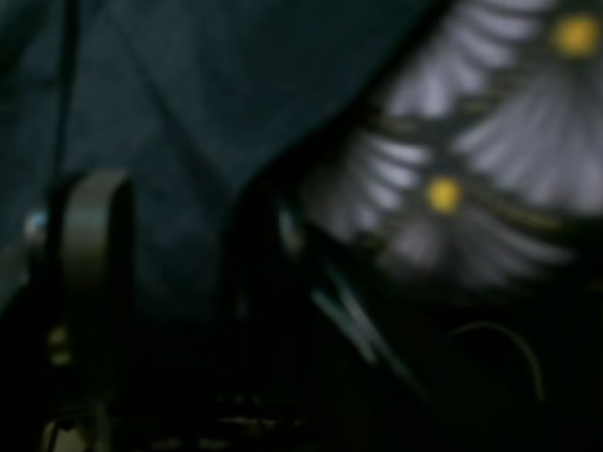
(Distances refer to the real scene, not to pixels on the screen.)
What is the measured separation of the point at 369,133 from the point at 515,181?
2.7 centimetres

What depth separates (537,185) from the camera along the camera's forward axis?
90 millimetres

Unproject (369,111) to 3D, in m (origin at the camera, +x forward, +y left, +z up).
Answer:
(0.108, -0.012, 0.021)

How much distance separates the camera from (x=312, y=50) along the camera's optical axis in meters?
0.11

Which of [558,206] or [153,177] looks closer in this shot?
[558,206]

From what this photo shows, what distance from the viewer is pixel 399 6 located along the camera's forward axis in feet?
0.35

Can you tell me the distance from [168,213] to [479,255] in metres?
0.06

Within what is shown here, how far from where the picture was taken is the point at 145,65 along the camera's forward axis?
13.6 centimetres

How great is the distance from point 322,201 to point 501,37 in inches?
1.56

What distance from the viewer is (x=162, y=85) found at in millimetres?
130

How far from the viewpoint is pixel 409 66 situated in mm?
104

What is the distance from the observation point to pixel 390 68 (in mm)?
107

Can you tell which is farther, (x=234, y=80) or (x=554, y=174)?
(x=234, y=80)

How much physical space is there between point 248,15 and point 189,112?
0.98 inches

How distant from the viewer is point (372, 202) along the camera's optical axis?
0.343 feet

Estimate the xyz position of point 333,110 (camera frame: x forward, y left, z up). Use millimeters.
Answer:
(109, -5, 22)
